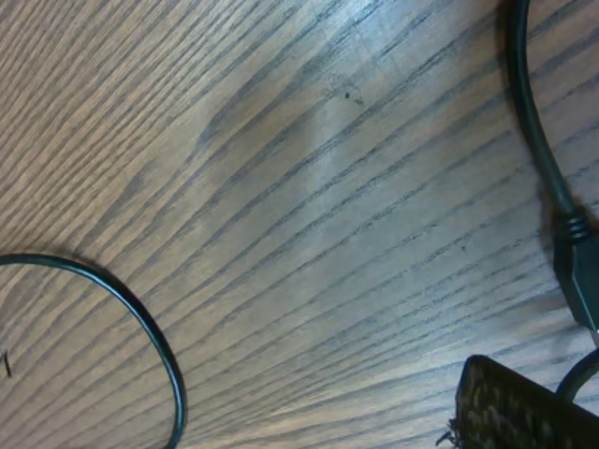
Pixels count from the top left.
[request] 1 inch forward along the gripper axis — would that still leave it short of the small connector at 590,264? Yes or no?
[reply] Yes.
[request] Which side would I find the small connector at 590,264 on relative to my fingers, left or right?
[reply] Hmm, right.
